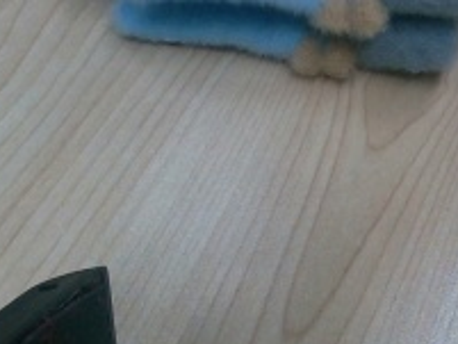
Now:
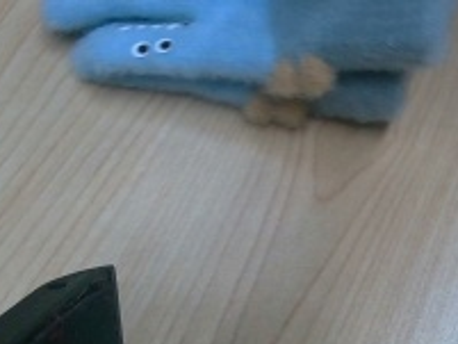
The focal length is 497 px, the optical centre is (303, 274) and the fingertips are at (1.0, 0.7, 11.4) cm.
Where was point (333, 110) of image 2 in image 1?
[384, 60]
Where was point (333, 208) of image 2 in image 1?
[388, 156]
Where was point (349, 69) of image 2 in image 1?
[403, 12]
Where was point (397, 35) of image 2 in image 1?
out of view
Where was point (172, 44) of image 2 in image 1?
out of view
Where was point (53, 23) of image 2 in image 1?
out of view
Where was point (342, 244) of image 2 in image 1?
[400, 193]
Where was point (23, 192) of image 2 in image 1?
[67, 147]
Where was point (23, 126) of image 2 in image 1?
[64, 82]
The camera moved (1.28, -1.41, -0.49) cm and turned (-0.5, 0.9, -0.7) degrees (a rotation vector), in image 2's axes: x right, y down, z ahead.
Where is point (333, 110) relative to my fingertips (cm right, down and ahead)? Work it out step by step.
In image 1: (384, 60)
Lens distortion: small
Without the rotation = (384, 60) rotated by (0.5, -0.9, 0.7) degrees = (379, 56)
Parallax in y = 56 − 110 = -54 px
Pixels from centre = 56 − 274 = -218 px
Depth = (focal length × move down − pixels from centre × move ahead) ÷ parallax = (497 × (-1.41) − (-218) × (-0.49)) ÷ (-54) = (-700.77 − 106.82) ÷ (-54) = -807.59 ÷ (-54) = 15.0 cm
Right of the camera = (x − centre x) × depth ÷ focal length = (333 − 303) × 15.0 ÷ 497 = 0.9 cm
Down from the camera = (y − centre y) × depth ÷ focal length = (110 − 274) × 15.0 ÷ 497 = -4.9 cm
From the fingertips = (right, down, depth) − fingertips = (0.9, -4.9, 15.0) − (1.0, 0.7, 11.4) = (-0.1, -5.6, 3.6) cm
Is that point where the fingertips would close? no
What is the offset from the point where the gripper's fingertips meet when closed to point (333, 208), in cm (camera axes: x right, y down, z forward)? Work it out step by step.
In image 1: (388, 156)
Lens distortion: small
Without the rotation = (388, 156) rotated by (0.5, -0.9, 0.7) degrees = (382, 153)
Parallax in y = 153 − 208 = -55 px
Pixels from centre = 153 − 274 = -121 px
Depth = (focal length × move down − pixels from centre × move ahead) ÷ parallax = (497 × (-1.41) − (-121) × (-0.49)) ÷ (-55) = (-700.77 − 59.29) ÷ (-55) = -760.06 ÷ (-55) = 13.8 cm
Right of the camera = (x − centre x) × depth ÷ focal length = (333 − 303) × 13.8 ÷ 497 = 0.8 cm
Down from the camera = (y − centre y) × depth ÷ focal length = (208 − 274) × 13.8 ÷ 497 = -1.8 cm
From the fingertips = (right, down, depth) − fingertips = (0.8, -1.8, 13.8) − (1.0, 0.7, 11.4) = (-0.2, -2.5, 2.4) cm
Is that point where the fingertips would close? no
